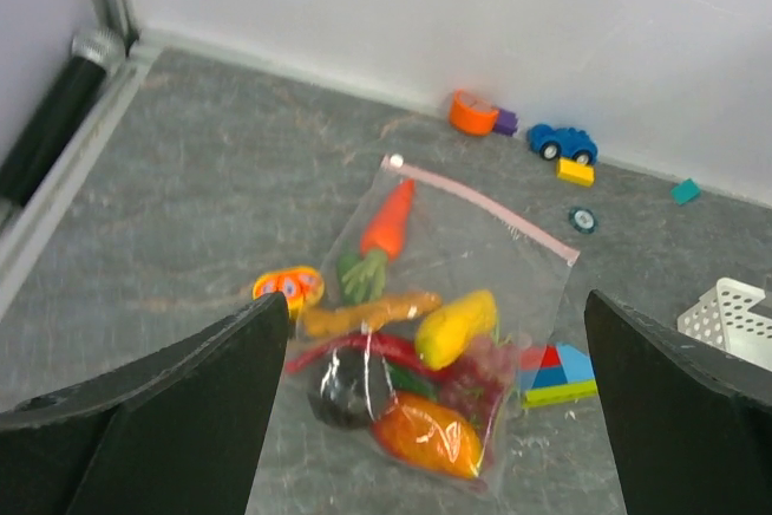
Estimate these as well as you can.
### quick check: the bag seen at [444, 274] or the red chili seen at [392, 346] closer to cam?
The red chili.

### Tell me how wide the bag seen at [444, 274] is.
Around 207 mm.

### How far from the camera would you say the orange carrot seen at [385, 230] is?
Around 514 mm.

